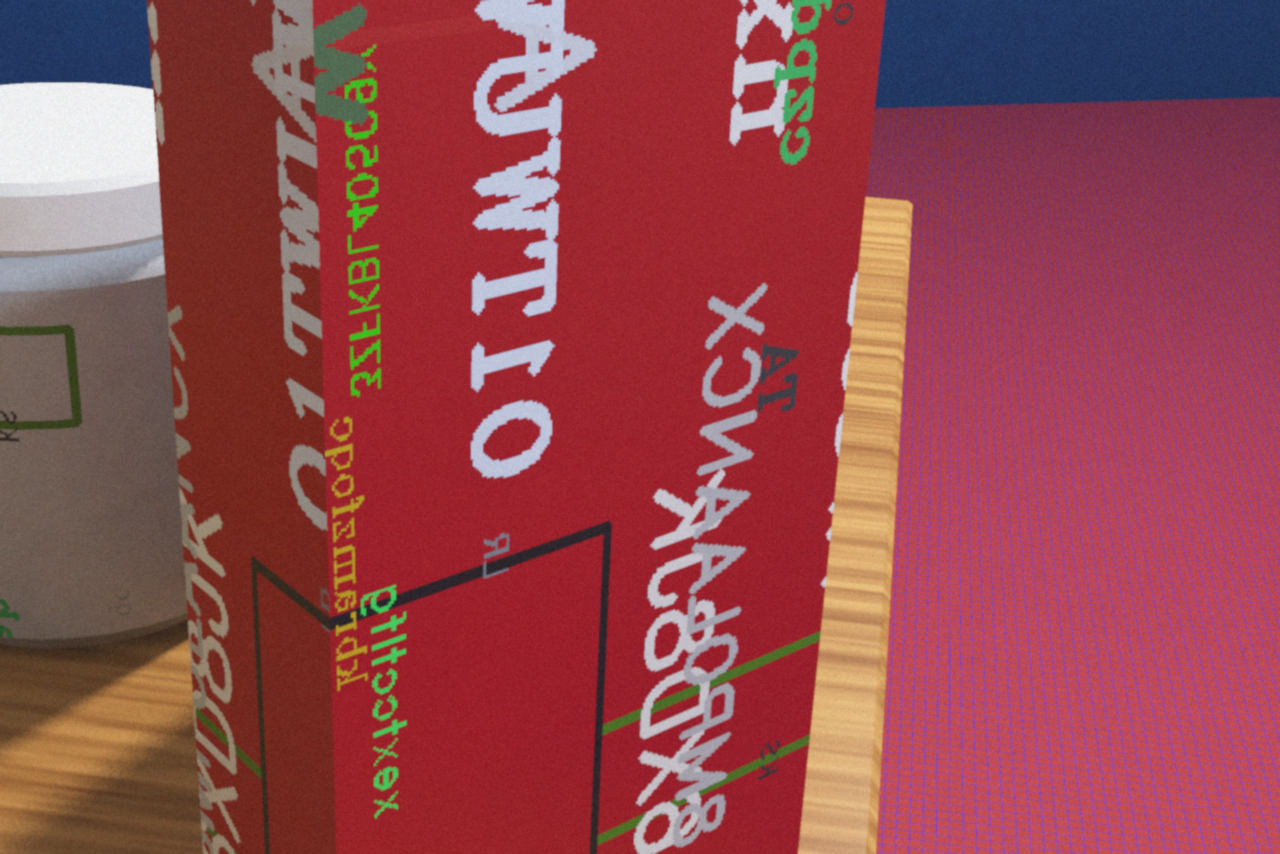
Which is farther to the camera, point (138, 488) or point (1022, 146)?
point (1022, 146)

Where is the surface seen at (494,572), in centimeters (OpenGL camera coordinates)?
(-1.9, -1.9, -24.6)

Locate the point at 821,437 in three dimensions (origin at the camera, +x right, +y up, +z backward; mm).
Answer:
(28, -2, -281)

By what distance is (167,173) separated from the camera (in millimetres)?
235

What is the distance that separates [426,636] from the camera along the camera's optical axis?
0.795 feet

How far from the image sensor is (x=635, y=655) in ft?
0.890

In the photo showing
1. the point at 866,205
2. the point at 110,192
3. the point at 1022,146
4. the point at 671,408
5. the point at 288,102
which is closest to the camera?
the point at 288,102

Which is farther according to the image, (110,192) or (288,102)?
(110,192)

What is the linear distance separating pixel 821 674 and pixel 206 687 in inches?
6.67

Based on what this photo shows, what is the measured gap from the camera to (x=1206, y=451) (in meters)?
2.594

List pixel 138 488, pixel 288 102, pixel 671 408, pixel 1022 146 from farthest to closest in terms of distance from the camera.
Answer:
1. pixel 1022 146
2. pixel 138 488
3. pixel 671 408
4. pixel 288 102

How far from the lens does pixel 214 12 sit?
0.215 m

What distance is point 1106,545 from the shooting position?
91.51 inches

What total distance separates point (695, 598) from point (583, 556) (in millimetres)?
26

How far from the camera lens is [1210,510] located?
2.427 meters

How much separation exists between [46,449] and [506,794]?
15.4cm

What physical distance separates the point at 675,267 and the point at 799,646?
0.078 m

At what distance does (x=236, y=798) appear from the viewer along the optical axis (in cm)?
26.8

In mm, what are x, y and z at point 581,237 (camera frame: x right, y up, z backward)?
(-7, 24, -235)

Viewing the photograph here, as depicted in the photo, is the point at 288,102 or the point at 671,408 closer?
the point at 288,102

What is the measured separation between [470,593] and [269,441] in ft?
0.112

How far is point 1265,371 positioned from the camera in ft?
9.426

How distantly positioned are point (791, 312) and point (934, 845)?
1.568 meters
